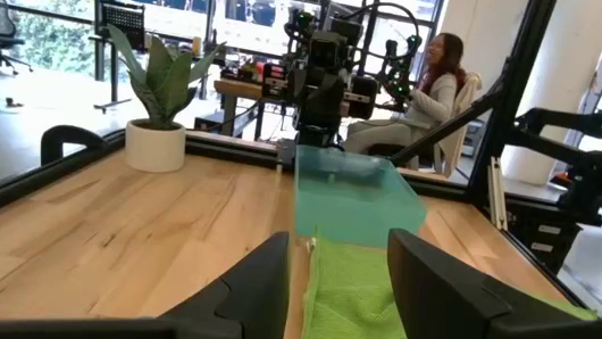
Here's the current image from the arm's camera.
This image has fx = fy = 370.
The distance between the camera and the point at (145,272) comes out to 37.9 centimeters.
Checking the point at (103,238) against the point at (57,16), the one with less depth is the point at (103,238).
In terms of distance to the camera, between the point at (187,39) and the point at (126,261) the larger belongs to the point at (187,39).
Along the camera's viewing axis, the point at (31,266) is 35.5 centimeters out.
